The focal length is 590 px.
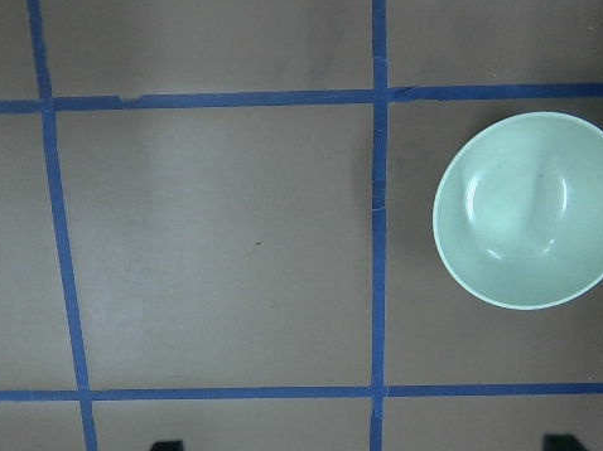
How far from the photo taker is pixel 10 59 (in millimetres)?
432

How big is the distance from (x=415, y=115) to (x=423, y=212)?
7.4cm

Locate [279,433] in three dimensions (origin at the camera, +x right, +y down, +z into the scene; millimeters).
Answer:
(-19, 178, 497)

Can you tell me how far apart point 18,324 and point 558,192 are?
438 mm

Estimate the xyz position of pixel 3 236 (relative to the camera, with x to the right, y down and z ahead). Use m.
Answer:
(-0.233, 0.008, 0.464)

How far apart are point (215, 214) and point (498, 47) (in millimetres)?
241

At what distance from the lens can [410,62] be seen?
0.422m

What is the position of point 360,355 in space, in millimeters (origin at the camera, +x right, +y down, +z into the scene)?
(48, 107, 477)

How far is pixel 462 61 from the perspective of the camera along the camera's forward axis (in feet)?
1.378

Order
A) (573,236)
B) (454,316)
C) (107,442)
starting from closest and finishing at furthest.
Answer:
(573,236) < (454,316) < (107,442)

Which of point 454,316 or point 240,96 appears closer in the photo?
point 240,96

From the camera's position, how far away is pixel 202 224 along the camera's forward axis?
456 mm

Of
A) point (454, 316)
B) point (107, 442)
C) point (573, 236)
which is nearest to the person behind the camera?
point (573, 236)

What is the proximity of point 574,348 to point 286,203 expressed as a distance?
0.261 m

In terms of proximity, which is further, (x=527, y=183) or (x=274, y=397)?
(x=274, y=397)

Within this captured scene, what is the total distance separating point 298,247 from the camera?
1.500 feet

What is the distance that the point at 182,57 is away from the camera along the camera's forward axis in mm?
427

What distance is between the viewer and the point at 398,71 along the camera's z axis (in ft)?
1.389

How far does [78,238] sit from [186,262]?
0.278 feet

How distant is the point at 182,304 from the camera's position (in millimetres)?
472

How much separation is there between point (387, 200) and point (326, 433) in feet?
0.680

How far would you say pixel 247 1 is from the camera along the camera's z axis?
41.7cm

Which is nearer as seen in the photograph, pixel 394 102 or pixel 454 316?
pixel 394 102
